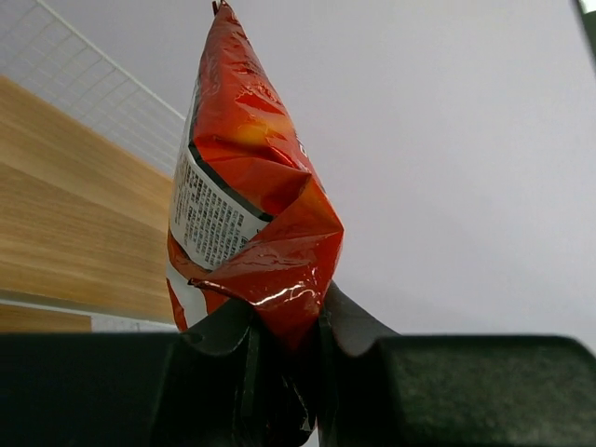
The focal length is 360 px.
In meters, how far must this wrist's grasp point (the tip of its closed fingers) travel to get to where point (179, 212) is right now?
0.054

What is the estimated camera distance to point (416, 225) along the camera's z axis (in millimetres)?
572

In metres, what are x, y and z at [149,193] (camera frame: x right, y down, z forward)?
(-0.160, -0.036, 0.385)

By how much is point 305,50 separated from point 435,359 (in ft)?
1.686

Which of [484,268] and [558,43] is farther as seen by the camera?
[484,268]

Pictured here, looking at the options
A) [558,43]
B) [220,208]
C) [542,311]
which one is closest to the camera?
[220,208]

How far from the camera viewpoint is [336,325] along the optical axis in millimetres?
85

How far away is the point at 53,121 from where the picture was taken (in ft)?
1.006

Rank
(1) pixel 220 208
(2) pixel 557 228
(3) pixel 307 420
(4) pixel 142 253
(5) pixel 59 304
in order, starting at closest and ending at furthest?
(3) pixel 307 420 → (1) pixel 220 208 → (5) pixel 59 304 → (4) pixel 142 253 → (2) pixel 557 228

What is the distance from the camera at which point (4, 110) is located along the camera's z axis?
267 mm

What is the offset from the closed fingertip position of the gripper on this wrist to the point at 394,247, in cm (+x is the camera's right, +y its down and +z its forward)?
(15.5, 1.4, 43.7)

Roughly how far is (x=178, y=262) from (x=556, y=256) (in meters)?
0.658

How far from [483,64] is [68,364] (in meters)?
0.573

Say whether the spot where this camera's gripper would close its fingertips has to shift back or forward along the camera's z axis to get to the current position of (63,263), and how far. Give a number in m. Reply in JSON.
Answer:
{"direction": "forward", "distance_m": 0.096}

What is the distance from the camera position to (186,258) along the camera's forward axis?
0.154 meters

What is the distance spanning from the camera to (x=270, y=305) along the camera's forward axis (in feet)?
0.335

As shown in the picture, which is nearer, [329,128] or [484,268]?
[329,128]

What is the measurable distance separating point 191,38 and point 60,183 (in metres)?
0.311

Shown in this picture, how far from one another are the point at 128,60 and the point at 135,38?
0.031 metres

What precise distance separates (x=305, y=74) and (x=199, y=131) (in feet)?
1.300

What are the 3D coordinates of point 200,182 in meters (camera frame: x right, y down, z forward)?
(-0.037, -0.017, 0.136)

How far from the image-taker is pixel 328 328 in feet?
0.279

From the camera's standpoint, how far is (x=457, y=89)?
19.53 inches

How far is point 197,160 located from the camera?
13.6cm

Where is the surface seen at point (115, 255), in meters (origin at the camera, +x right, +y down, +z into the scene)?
(-0.149, 0.023, 0.292)

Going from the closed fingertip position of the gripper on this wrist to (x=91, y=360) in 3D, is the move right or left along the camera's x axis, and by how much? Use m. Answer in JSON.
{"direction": "left", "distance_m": 0.017}
